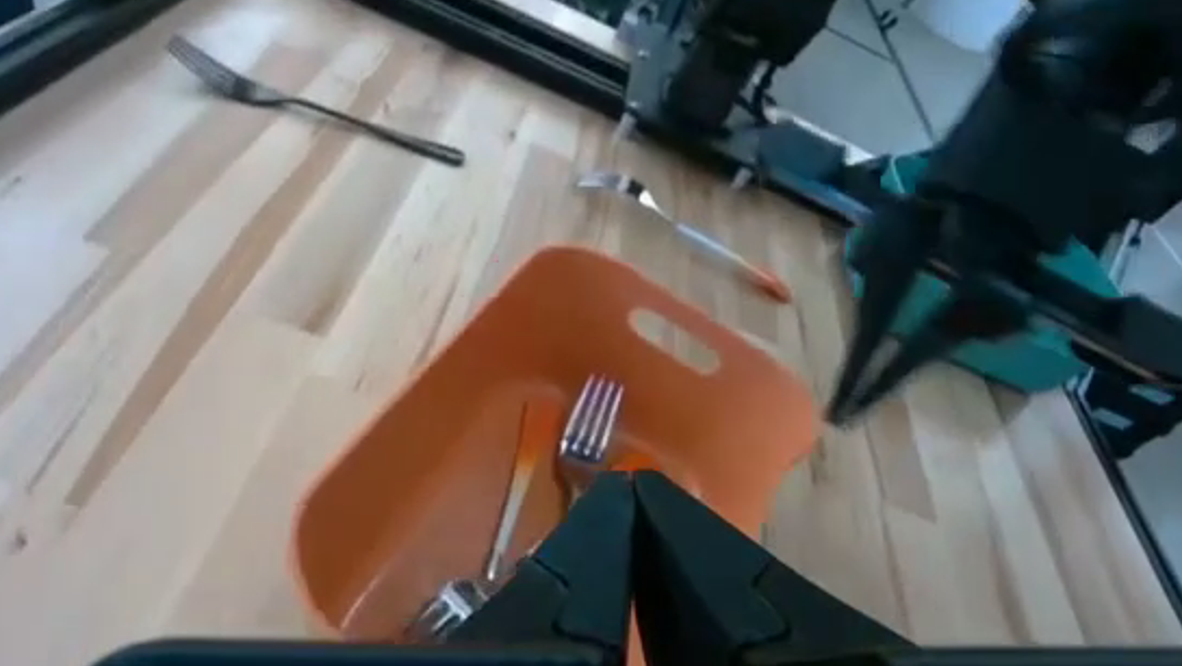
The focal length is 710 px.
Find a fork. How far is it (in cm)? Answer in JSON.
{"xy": [584, 439], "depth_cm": 32.6}
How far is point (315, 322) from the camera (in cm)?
33.0
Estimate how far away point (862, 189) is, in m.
0.593
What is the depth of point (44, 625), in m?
0.216
